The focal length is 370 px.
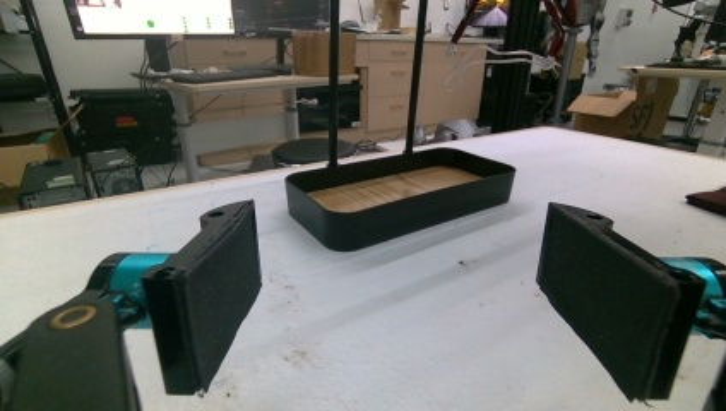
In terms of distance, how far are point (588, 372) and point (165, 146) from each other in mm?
2642

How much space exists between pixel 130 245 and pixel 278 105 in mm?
1859

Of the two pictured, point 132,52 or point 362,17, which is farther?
point 362,17

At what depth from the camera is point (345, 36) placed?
1.650 metres

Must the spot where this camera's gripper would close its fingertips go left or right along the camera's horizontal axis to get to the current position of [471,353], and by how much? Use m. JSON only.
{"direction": "right", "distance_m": 0.042}

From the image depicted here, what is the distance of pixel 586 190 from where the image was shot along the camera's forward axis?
0.381m

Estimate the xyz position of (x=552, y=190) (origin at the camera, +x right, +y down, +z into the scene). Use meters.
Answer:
(0.194, -0.015, 0.380)

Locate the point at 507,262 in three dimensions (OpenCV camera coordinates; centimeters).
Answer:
(9.8, 3.9, 25.2)

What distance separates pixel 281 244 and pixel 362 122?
276.5 centimetres

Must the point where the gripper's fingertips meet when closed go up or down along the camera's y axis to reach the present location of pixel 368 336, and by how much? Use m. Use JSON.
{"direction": "down", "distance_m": 0.059}

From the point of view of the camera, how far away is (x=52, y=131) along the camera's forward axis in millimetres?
2000

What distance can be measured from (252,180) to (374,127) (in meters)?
2.706

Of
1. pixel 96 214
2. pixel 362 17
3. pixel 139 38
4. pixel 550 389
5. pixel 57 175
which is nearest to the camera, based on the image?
pixel 550 389

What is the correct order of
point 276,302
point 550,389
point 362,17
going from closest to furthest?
point 550,389 → point 276,302 → point 362,17

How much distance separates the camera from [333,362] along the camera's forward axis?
17.3cm

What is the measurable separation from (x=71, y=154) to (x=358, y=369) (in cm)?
273.4

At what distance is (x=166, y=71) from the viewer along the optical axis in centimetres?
154.3

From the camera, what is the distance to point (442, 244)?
27.6 cm

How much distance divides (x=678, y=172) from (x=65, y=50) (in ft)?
10.077

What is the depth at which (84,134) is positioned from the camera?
86.84 inches

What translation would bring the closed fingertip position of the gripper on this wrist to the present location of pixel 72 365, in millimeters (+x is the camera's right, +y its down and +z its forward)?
(-45, 12, -69)

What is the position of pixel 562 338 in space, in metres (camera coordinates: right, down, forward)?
(0.101, 0.067, 0.188)

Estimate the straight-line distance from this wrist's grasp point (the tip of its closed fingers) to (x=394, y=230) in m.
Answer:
0.165

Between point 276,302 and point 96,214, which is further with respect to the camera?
point 96,214

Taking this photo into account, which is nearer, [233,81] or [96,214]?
[96,214]

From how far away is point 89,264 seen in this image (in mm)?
245

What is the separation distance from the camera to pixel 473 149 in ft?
1.708
